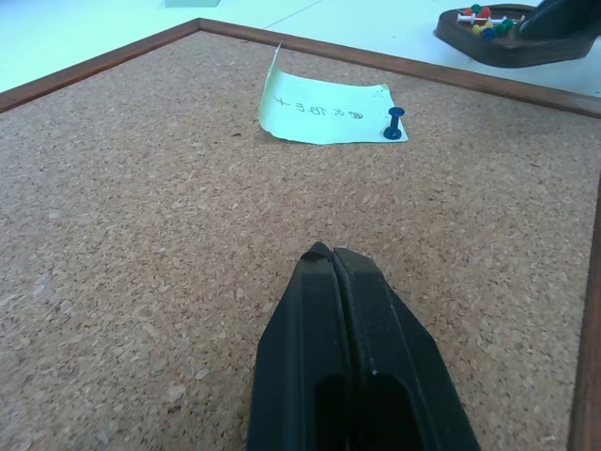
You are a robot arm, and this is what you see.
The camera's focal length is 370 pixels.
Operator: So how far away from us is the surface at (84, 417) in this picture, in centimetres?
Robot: The camera is 9.1 cm from the surface at (84, 417).
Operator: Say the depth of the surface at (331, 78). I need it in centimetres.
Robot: Looks like 22.8 cm.
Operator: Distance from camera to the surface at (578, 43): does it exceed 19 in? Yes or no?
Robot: No.
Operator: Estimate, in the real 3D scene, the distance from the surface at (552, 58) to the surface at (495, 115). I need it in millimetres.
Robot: Close to 102 mm.
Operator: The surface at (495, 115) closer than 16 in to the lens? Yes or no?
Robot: Yes.
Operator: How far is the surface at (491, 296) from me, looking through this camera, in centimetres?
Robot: It's roughly 11.4 cm from the lens.
